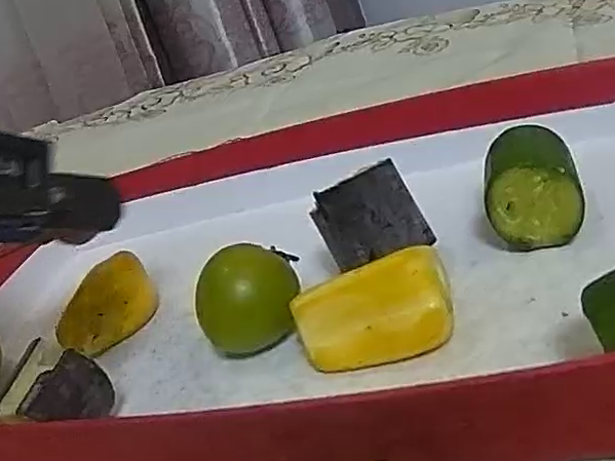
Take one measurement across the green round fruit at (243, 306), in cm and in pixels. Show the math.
Actual size ≈ 3.8 cm
Edge pixels: (235, 358), (255, 244)
Size in pixels = √((255 − 235)² + (358 − 244)²) = 116 px
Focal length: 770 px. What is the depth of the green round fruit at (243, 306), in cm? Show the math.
Distance = focal length × actual size ÷ size in pixels = 770 × 3.8 ÷ 116 = 25.2 cm
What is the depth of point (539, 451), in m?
0.17
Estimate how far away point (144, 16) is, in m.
0.95
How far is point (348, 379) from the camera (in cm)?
23.3
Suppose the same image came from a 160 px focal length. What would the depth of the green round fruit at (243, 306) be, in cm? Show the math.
Distance = focal length × actual size ÷ size in pixels = 160 × 3.8 ÷ 116 = 5.2 cm
